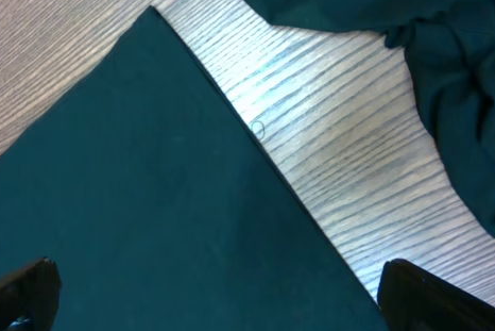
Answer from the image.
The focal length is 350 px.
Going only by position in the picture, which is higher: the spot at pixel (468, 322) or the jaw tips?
the jaw tips
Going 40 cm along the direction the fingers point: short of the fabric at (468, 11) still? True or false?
false
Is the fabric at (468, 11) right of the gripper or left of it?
right
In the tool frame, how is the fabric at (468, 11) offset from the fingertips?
15.9 cm to the right, 6.1 cm up, 16.5 cm forward
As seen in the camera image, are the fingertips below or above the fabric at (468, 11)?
below
